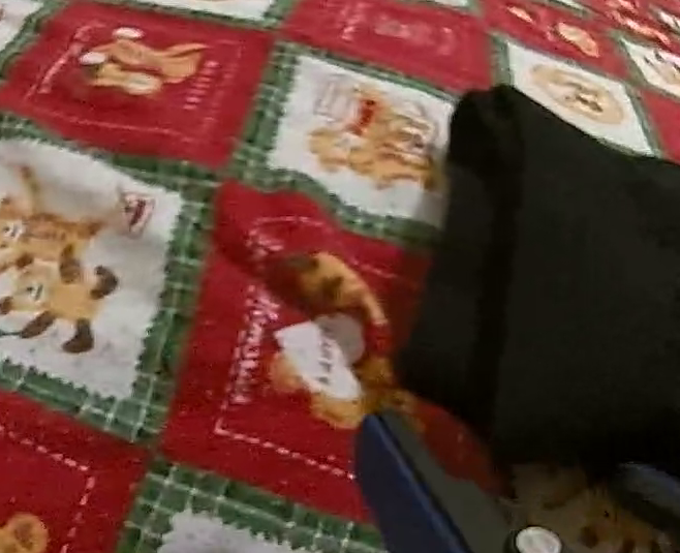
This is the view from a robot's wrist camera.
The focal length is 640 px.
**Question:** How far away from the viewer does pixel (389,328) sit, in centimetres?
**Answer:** about 17.8cm

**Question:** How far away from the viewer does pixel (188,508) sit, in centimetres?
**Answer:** about 14.8cm

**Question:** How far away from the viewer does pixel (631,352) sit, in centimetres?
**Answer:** about 15.3cm

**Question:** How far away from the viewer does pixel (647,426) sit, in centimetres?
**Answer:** about 14.1cm

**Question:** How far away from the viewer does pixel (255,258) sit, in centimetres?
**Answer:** about 18.1cm

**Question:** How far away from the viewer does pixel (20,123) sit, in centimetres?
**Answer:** about 19.4cm

